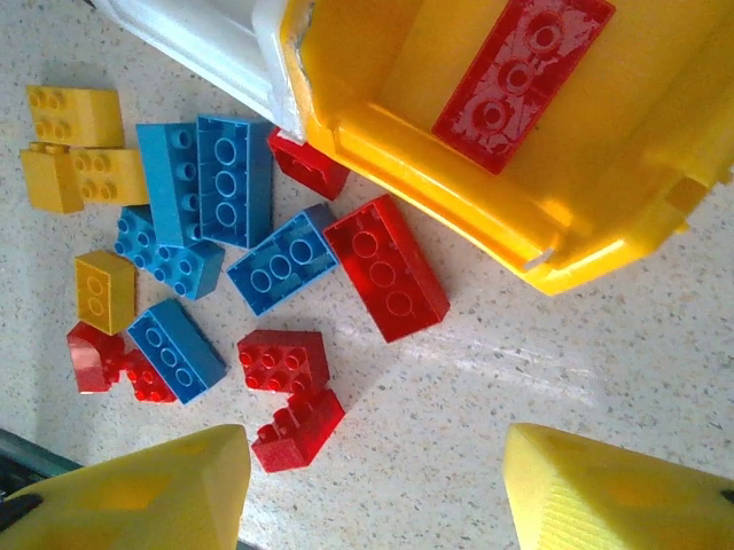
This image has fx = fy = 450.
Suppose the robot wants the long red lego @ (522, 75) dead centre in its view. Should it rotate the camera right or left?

right

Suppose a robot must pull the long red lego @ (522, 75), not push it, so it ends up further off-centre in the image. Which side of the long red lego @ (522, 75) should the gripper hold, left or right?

right

